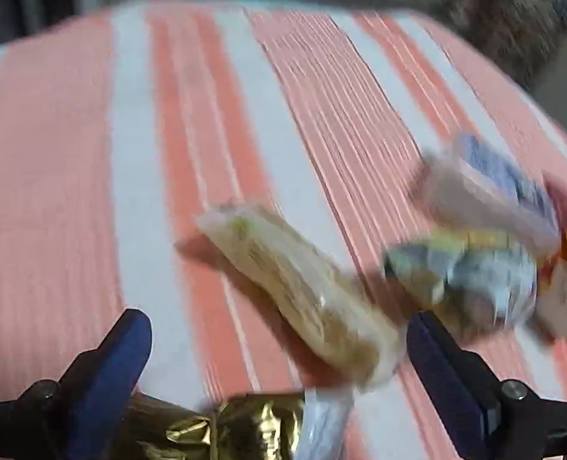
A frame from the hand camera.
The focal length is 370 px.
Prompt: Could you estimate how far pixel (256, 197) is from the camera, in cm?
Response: The camera is 18.9 centimeters from pixel (256, 197).

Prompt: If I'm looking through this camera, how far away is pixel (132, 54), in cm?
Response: Its depth is about 22.3 centimeters.

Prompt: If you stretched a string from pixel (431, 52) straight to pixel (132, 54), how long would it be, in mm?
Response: Around 272 millimeters, point to point.

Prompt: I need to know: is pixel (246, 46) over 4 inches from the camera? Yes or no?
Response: Yes.

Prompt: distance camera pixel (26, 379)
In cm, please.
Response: Around 11.9 centimeters.

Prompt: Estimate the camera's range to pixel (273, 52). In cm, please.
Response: 25.2 centimeters from the camera.

